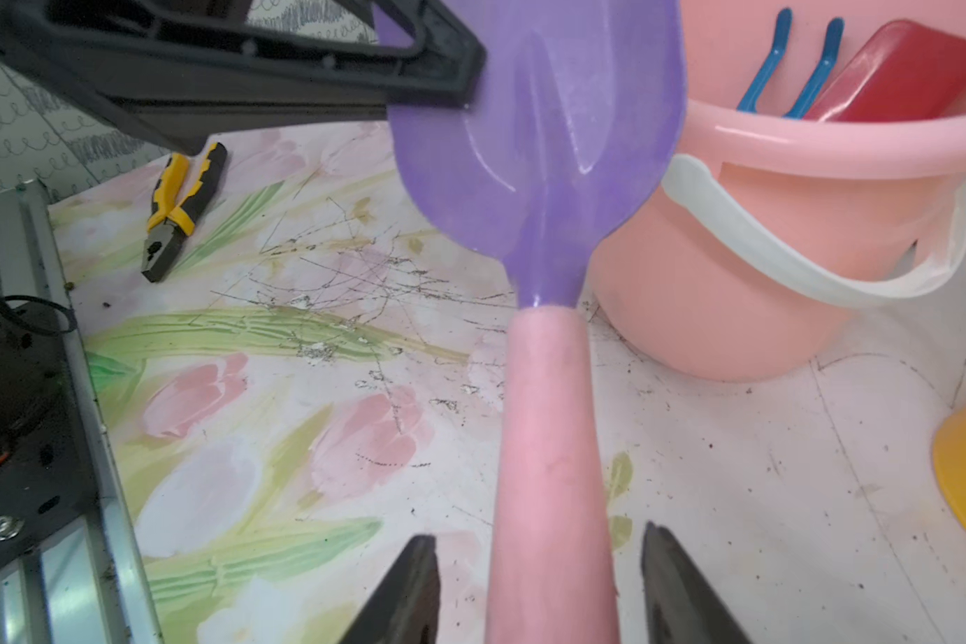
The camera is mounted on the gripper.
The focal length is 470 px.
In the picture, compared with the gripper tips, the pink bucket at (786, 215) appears higher.
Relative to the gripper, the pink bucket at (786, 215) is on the right.
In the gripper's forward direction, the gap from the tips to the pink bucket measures 104 mm.
